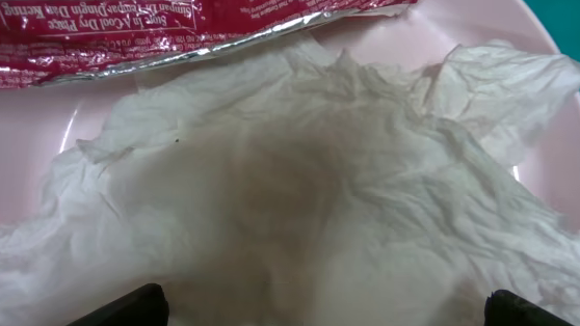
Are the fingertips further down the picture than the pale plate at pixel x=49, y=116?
Yes.
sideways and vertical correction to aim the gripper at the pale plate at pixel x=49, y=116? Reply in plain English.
To center the pale plate at pixel x=49, y=116 on the tool axis, the gripper moves 8.7 cm left and 4.5 cm up.
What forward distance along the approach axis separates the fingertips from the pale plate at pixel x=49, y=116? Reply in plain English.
Along where the gripper points, the separation between its tips and the pale plate at pixel x=49, y=116 is 3.3 cm.
